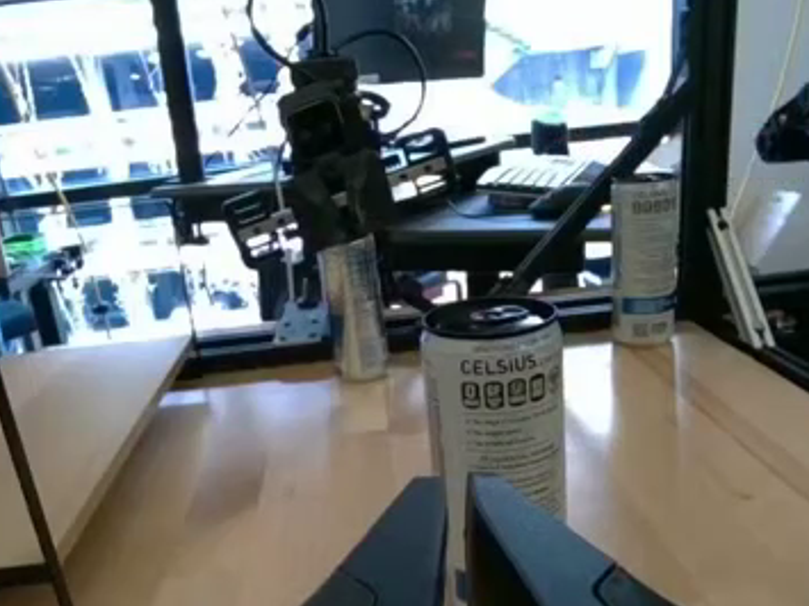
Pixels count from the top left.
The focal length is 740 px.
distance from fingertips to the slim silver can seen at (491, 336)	6 inches.
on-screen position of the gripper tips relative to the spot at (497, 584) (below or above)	Above.
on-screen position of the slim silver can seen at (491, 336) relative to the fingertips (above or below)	Above.
